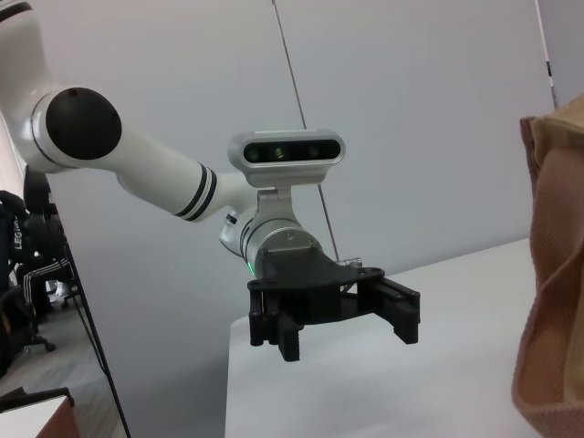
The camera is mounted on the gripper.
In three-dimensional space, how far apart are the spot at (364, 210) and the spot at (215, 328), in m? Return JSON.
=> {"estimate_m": 0.307}
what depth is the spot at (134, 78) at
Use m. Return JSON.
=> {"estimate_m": 0.823}
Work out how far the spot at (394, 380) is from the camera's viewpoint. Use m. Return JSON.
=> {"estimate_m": 0.532}
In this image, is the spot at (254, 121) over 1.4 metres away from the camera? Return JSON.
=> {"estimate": false}
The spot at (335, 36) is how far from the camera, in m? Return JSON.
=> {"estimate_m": 0.853}
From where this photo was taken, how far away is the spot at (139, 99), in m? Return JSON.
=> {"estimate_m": 0.827}
